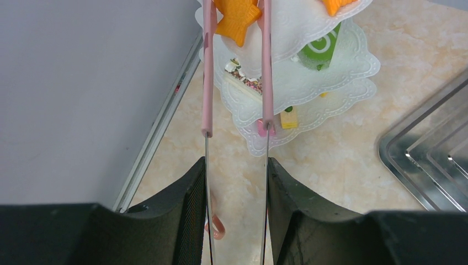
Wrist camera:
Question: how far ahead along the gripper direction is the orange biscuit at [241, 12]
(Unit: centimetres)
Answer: 9.0

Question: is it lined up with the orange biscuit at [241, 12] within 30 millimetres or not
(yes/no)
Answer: no

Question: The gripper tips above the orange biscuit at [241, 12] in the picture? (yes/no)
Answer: no

